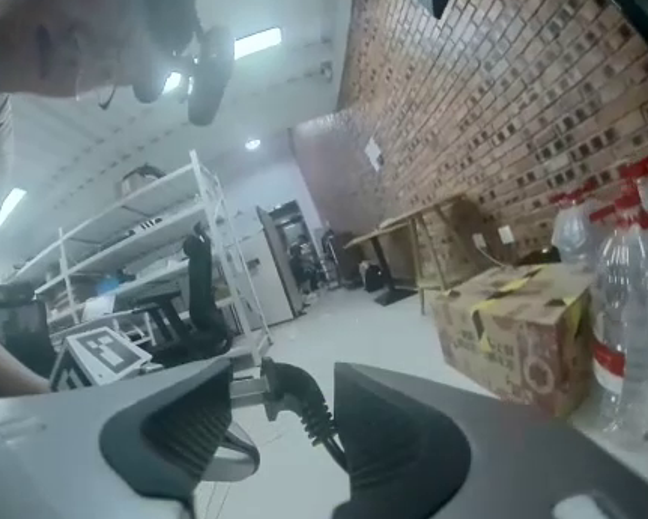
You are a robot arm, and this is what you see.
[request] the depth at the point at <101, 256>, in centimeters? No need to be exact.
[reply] 163 centimeters
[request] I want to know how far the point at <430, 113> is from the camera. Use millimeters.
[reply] 1317 millimeters
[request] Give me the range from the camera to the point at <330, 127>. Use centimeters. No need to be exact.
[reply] 314 centimeters
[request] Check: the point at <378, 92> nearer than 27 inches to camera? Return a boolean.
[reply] False
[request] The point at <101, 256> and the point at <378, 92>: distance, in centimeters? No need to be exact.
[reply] 305 centimeters
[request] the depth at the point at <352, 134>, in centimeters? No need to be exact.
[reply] 258 centimeters
